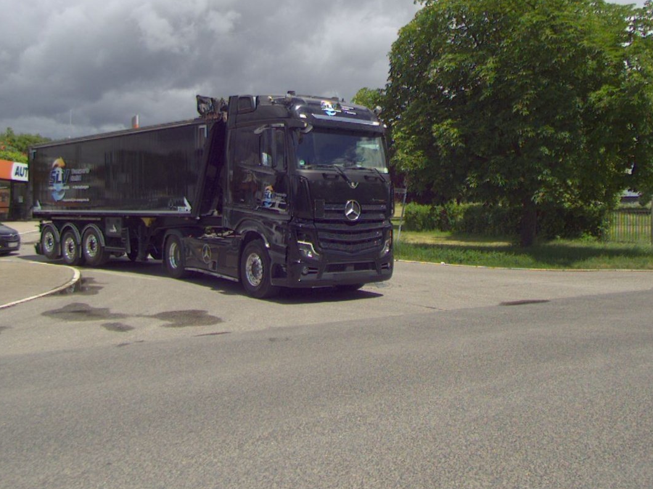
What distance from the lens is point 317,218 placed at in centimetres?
1060

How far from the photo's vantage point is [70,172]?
55.2ft

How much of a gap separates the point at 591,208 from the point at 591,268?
786 inches

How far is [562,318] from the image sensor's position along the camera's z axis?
9.01 meters

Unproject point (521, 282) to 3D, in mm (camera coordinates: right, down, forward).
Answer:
(4110, 774, 13276)

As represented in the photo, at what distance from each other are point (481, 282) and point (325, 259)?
160 inches

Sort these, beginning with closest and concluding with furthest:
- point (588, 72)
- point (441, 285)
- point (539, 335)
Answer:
point (539, 335)
point (441, 285)
point (588, 72)

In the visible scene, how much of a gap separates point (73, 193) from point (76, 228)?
982 millimetres

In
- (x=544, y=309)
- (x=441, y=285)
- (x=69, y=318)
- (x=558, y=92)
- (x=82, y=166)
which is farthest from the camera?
(x=558, y=92)

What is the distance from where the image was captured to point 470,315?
30.4 feet

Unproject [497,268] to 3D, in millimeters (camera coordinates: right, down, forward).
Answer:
(4477, 586, 16420)

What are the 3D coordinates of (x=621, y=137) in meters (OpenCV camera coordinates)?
(8.89, -3.13, 18.91)

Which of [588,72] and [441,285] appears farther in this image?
[588,72]

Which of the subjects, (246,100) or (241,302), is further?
(246,100)

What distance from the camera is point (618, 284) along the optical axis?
1341cm

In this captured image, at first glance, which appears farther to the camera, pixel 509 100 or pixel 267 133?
pixel 509 100

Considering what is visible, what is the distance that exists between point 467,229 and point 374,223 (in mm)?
31265

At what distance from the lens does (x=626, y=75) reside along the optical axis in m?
17.2

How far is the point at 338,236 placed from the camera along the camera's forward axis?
436 inches

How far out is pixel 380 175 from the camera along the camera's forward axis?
11.6m

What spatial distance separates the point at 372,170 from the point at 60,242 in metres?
10.7

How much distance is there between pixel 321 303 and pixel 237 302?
1.40m

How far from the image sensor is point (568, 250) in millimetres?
20704
